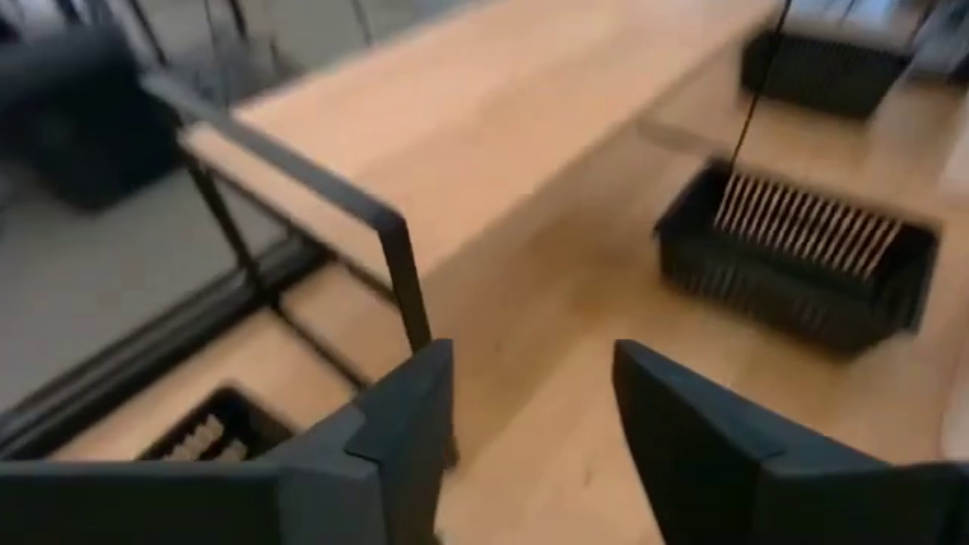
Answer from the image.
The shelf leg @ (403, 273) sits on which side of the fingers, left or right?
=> I'm going with left.
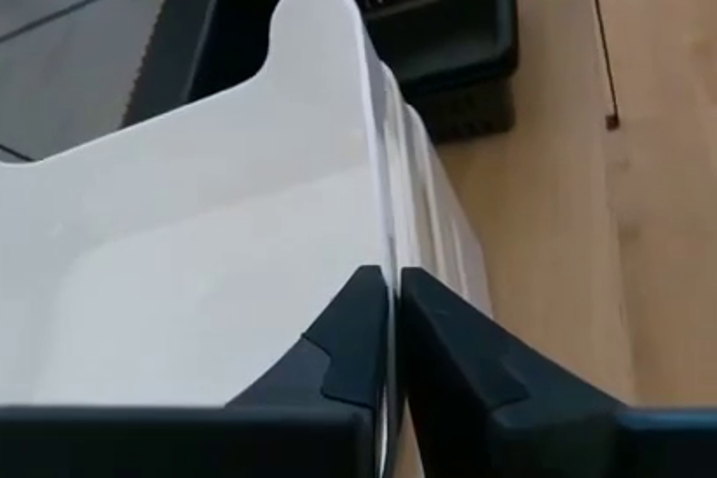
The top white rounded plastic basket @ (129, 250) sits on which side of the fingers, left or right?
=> I'm going with left.
